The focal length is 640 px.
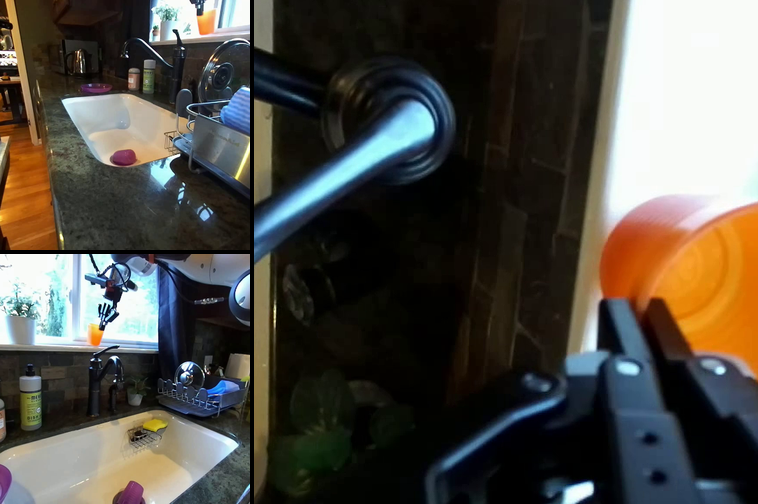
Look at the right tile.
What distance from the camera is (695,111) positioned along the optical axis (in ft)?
0.803

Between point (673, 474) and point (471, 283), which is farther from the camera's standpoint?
point (471, 283)

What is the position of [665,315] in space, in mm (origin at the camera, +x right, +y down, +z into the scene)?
(39, 16, 155)

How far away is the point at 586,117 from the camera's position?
30.2cm

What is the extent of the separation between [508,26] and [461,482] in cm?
36.3

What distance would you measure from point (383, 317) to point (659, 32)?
13.59 inches

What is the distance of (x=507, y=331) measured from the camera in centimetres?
40.3

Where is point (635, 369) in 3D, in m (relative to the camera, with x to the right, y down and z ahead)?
(0.026, 0.024, 0.127)

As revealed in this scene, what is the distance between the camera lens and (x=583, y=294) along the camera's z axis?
0.255 metres

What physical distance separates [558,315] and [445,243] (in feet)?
0.675

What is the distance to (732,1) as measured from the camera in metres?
0.239

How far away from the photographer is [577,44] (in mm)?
314

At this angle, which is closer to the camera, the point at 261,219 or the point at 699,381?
the point at 699,381

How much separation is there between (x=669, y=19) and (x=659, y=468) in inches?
7.29

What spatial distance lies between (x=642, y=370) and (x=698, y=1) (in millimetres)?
162

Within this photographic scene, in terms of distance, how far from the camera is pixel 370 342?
1.679 feet

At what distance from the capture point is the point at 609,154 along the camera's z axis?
0.240 meters

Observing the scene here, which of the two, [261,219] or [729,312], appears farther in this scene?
[729,312]

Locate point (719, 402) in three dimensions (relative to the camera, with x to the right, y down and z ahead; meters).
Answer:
(0.039, 0.027, 0.113)

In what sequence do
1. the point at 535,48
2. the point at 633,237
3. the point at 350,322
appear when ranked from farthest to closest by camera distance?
the point at 350,322 → the point at 535,48 → the point at 633,237

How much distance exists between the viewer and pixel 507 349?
402 mm

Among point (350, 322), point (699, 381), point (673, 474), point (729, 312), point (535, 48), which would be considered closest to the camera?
point (673, 474)
